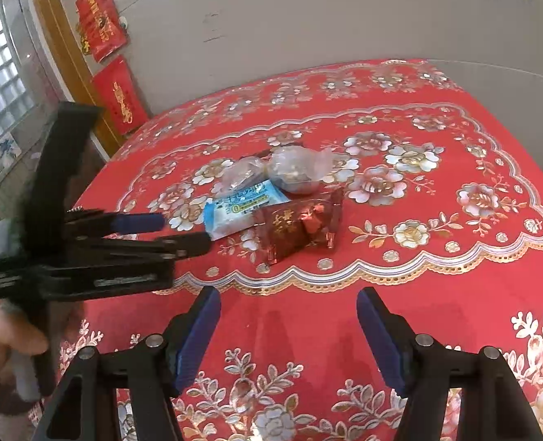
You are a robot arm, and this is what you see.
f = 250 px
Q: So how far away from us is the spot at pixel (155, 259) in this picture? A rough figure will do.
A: 13 cm
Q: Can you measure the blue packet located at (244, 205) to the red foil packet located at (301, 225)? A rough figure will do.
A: 7 cm
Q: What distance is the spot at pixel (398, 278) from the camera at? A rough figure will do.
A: 16 cm
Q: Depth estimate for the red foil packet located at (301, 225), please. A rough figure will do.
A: 19 cm
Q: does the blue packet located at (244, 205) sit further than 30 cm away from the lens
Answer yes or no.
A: No
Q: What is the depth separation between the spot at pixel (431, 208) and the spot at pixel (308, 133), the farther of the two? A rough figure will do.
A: 14 cm
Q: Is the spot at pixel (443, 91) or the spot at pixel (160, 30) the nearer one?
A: The spot at pixel (443, 91)
